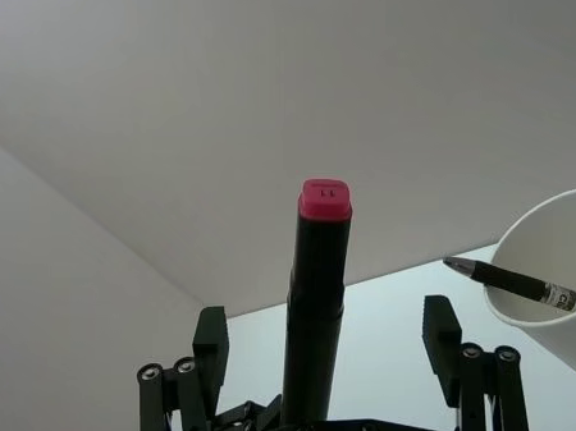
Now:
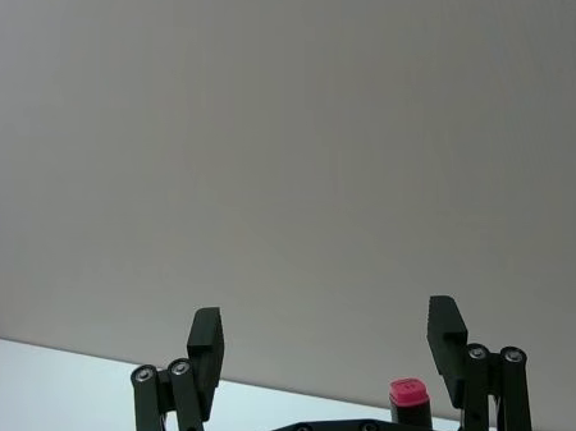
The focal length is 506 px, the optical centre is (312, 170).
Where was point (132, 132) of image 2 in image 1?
[277, 81]
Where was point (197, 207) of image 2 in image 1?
[345, 119]
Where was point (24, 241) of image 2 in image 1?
[221, 218]
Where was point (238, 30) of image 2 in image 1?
out of view
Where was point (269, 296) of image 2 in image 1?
[426, 167]
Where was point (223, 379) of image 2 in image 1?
[414, 263]
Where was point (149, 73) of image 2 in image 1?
[275, 27]
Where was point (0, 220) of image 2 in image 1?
[198, 210]
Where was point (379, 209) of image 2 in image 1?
[486, 45]
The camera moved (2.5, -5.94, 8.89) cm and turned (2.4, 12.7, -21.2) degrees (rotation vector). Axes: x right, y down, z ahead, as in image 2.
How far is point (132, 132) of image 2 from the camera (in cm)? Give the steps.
Match in image 1: (277, 81)
Lens distortion: small
With the camera's turn undone = (277, 81) rotated by (-2.4, -12.7, 21.2) degrees = (196, 72)
Disparity in x = 196 - 132 = 64 px
Pixels from centre = 196 - 312 = -116 px
Depth = (focal length · move right - pixels from centre · move ahead) / disparity = (506 · 2.5 - (-116) · 8.89) / 64 = (1265 - (-1031.24)) / 64 = 2296.24 / 64 = 35.9 cm
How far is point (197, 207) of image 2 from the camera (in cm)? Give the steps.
Match in image 1: (345, 119)
Lens distortion: small
With the camera's turn undone = (345, 119) rotated by (-2.4, -12.7, 21.2) degrees = (247, 134)
Disparity in y = 134 - 207 = -73 px
Pixels from centre = 134 - 170 = -36 px
Depth = (focal length · move down - pixels from centre · move ahead) / disparity = (506 · (-5.94) - (-36) · 8.89) / (-73) = (-3005.64 - (-320.04)) / (-73) = -2685.6 / (-73) = 36.8 cm
